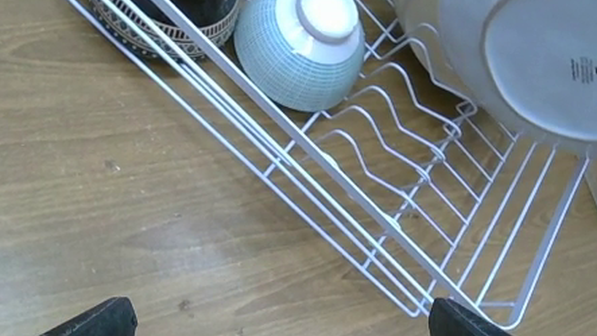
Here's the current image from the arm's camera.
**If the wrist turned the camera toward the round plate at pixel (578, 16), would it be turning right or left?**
right

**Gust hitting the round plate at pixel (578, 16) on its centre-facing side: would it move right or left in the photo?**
right

